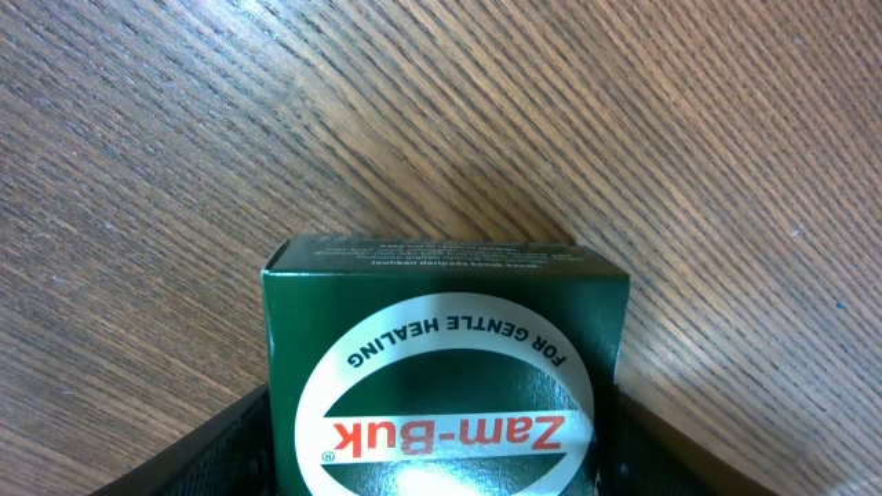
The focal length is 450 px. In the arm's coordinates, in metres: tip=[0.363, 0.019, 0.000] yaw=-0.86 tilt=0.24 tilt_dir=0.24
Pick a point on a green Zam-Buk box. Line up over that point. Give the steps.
Green Zam-Buk box: at (443, 338)
Going straight down, the gripper lands at: (439, 407)
Offset right in the picture: about -0.001 m
Offset up in the picture: about 0.023 m
Picture right, in the arm's axes = (cos(yaw), sin(yaw)) = (cos(-0.86), sin(-0.86)) = (0.652, -0.758)
Picture up, in the arm's axes = (-sin(yaw), cos(yaw)) = (0.758, 0.652)
Move = offset right * picture right + offset up * picture up = -0.001 * (0.652, -0.758) + 0.023 * (0.758, 0.652) = (0.017, 0.016) m
New position = tip + move = (0.363, 0.019) + (0.017, 0.016) = (0.380, 0.035) m
Length of the move = sqrt(0.017^2 + 0.016^2) = 0.023 m
Lined up before the move (within 0.02 m)? 0.023 >= 0.02, so no
